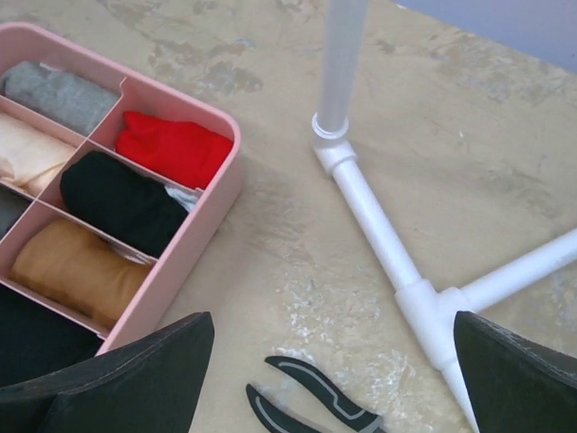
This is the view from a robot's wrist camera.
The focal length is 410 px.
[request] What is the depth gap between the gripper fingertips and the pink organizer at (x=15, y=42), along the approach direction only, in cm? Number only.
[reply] 27.7
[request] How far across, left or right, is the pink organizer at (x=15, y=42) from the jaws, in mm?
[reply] left: 268
